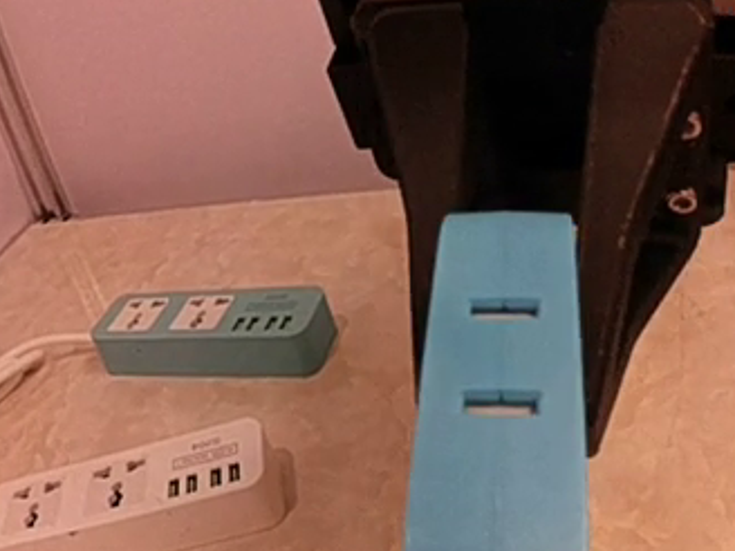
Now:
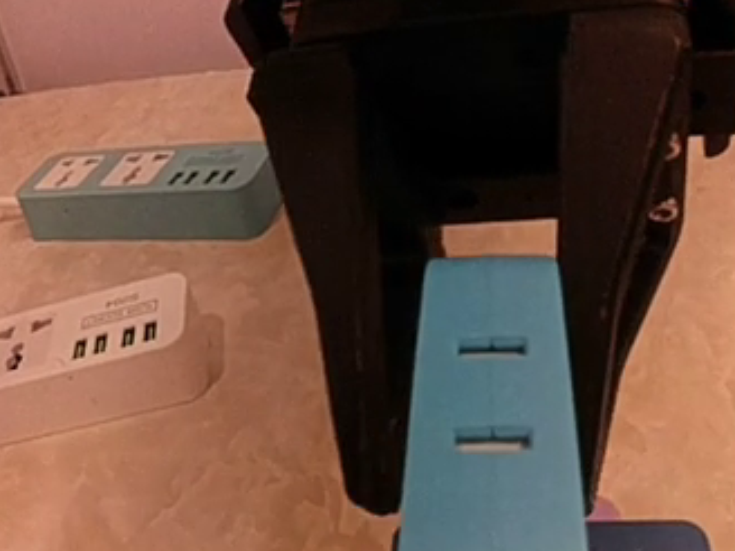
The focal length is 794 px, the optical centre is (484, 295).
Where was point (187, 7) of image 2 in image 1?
[227, 127]
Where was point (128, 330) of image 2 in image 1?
[215, 471]
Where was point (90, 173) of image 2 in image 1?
[159, 316]
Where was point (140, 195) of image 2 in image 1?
[207, 340]
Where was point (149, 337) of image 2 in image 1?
[233, 477]
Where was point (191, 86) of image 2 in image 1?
[237, 217]
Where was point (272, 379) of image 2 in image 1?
[340, 507]
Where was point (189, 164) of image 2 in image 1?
[249, 309]
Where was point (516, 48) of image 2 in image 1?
moved
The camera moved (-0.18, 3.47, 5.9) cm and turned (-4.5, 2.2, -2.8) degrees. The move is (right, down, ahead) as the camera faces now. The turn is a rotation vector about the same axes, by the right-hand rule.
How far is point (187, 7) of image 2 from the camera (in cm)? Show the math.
Match in image 1: (227, 127)
Lens distortion: too large to triangulate
Estimated depth ≈ 63.6 cm
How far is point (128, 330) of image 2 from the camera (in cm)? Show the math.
Match in image 1: (215, 471)
Lens distortion: too large to triangulate
Estimated depth ≈ 29.3 cm
